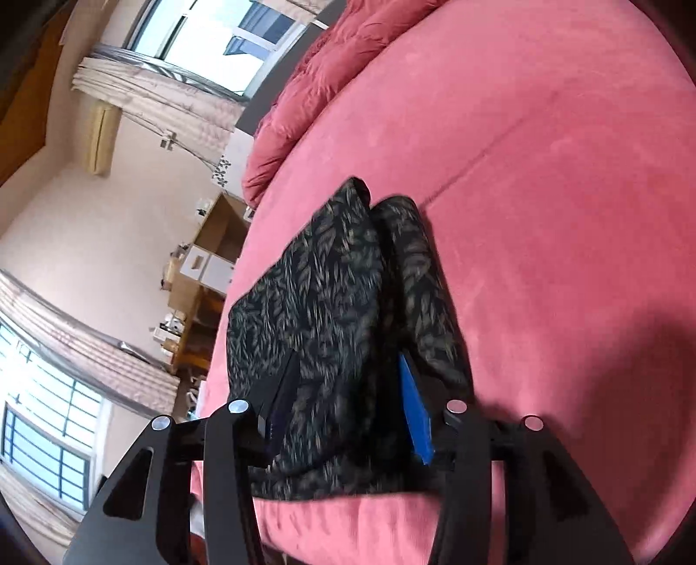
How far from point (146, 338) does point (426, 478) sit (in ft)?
7.275

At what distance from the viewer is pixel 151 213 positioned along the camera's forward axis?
83.26 inches

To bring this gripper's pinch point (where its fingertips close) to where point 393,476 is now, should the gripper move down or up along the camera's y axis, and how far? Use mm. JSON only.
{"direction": "down", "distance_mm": 56}

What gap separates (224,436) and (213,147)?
249.1 centimetres

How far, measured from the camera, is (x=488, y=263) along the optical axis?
0.130 meters

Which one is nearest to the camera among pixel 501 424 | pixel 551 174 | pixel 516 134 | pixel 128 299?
pixel 501 424

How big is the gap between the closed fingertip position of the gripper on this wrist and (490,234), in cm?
10.5

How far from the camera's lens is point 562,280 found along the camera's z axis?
0.092 m

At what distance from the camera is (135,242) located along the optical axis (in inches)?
74.69

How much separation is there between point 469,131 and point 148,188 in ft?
9.906

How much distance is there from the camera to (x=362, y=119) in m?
0.427

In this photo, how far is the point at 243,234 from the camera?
8.486 feet

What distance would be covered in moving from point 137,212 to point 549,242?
3.001m

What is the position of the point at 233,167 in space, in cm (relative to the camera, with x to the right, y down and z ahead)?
(-98.0, -105.5, 200.7)

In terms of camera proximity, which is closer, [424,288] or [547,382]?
[547,382]

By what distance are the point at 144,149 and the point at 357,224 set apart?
2829mm

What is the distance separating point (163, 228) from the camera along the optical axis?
2.163m

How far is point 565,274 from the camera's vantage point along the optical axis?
91mm

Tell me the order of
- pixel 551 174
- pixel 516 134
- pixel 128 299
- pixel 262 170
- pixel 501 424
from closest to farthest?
pixel 501 424 < pixel 551 174 < pixel 516 134 < pixel 262 170 < pixel 128 299

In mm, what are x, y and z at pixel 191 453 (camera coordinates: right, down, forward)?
(-48, 50, 61)

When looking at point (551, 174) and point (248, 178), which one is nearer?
point (551, 174)

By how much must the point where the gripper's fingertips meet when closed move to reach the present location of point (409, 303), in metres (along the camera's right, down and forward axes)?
(0.033, -0.029, 0.017)

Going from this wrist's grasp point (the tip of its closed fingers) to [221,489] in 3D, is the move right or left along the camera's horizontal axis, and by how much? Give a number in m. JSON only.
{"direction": "left", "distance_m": 0.030}

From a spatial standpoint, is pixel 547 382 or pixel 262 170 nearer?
pixel 547 382

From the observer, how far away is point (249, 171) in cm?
121.6

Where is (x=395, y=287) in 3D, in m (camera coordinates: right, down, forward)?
(0.028, -0.002, 0.154)

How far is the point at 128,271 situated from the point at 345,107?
222.0cm
